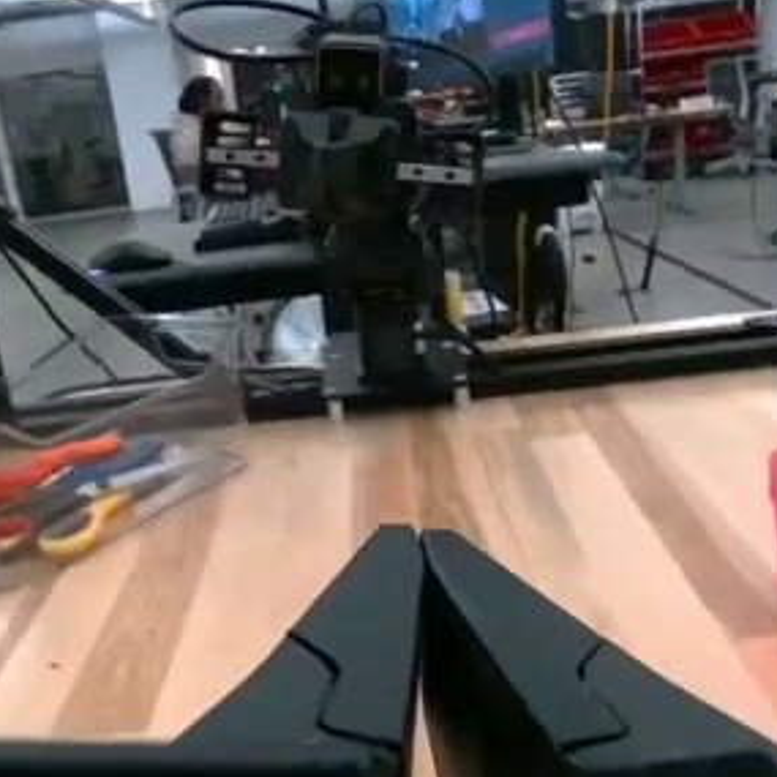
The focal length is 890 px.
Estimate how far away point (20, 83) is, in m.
4.770
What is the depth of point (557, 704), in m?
0.063
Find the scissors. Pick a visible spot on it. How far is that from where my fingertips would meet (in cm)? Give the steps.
Where the fingertips would meet: pixel (420, 564), depth ~ 10.9 cm
Scissors: pixel (58, 527), depth ~ 58.3 cm
Ahead = object depth - fingertip depth = 58.3 - 10.9 = 47.4 cm
Right of the fingertips ~ -19.2 cm
Down from the fingertips ~ 5.6 cm
Total distance = sqrt(ahead**2 + right**2 + down**2) = sqrt(47.4**2 + (-19.2)**2 + 5.6**2) = 51.4 cm
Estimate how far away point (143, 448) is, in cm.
61.7
